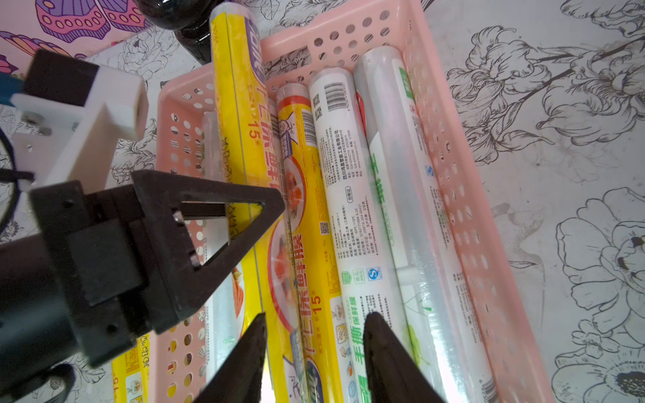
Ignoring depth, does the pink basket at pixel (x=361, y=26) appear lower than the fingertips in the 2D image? No.
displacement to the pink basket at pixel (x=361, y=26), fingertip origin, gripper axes Right by 3.8 centimetres; up by 12.6 centimetres; forward by 18.0 centimetres.
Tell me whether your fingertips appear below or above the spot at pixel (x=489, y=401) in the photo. Above.
